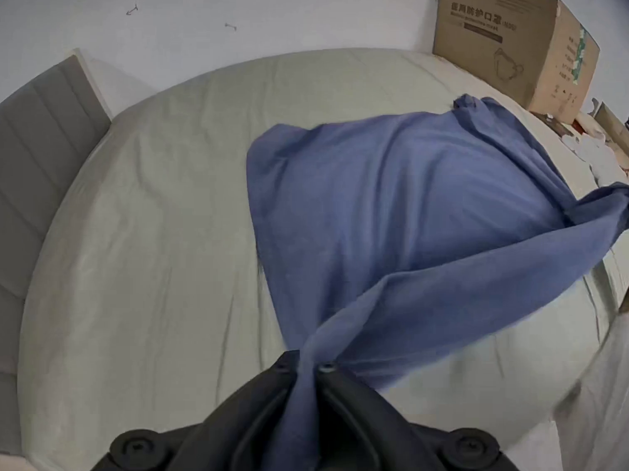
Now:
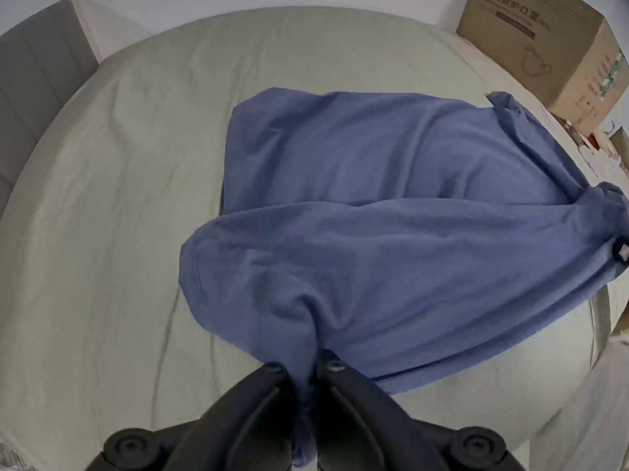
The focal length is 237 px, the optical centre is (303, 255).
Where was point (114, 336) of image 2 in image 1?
[171, 360]
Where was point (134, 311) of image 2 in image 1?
[190, 337]
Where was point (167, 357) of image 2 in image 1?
[223, 372]
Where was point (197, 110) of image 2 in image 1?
[220, 165]
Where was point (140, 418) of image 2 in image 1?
hidden
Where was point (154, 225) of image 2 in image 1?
[200, 266]
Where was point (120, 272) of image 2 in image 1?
[173, 306]
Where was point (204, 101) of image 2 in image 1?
[223, 156]
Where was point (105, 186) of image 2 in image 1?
[146, 235]
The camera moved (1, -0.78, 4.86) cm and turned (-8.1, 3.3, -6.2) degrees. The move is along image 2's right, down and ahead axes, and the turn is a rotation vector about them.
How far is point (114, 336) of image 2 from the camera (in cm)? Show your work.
Same point in image 1: (171, 360)
Lens distortion: too large to triangulate
Depth by eye ≈ 15.1 cm
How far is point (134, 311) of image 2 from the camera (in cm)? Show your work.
Same point in image 1: (190, 337)
Lens distortion: too large to triangulate
Depth by eye ≈ 16.0 cm
